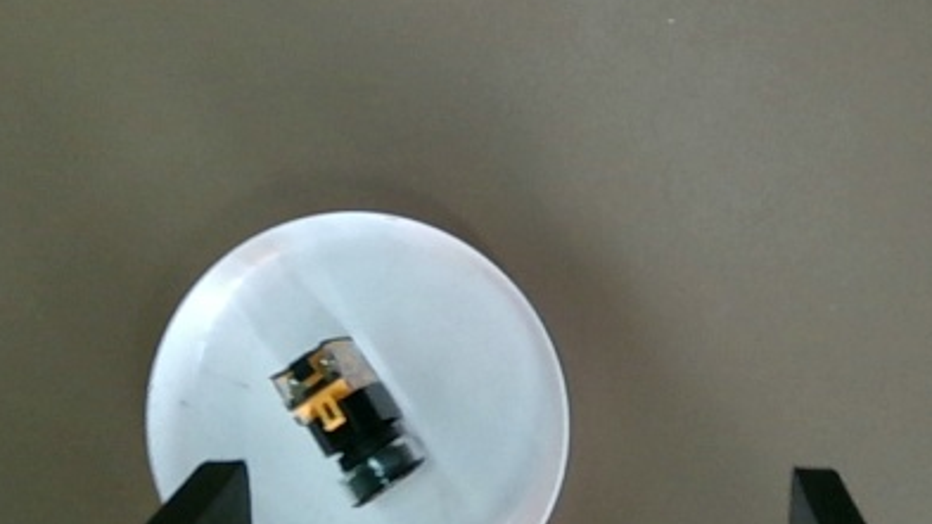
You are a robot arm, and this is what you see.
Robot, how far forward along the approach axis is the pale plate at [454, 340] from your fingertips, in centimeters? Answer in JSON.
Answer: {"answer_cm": 23.6}
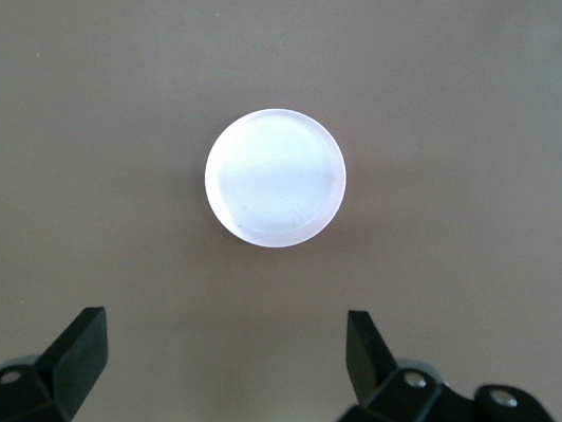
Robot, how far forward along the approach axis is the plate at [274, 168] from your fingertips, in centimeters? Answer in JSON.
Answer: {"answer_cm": 38.5}
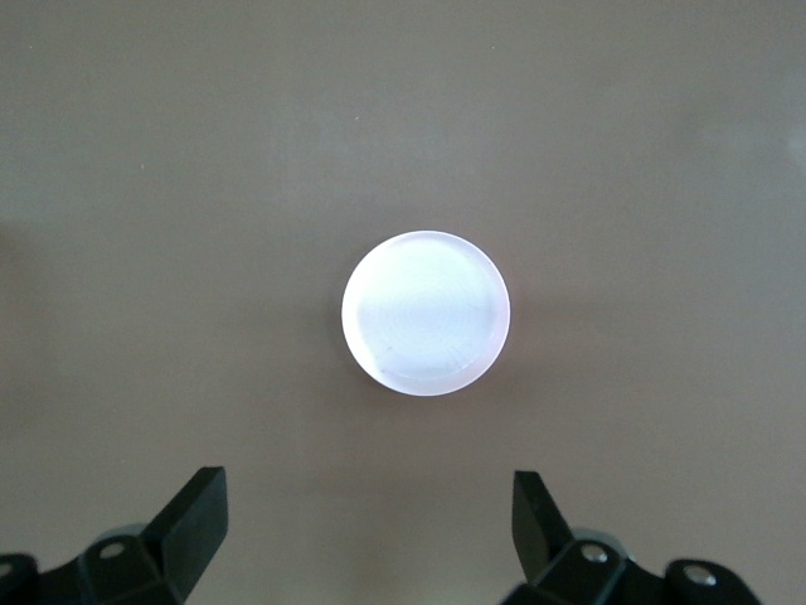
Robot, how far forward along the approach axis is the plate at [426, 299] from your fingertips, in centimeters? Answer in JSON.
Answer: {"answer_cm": 38.5}
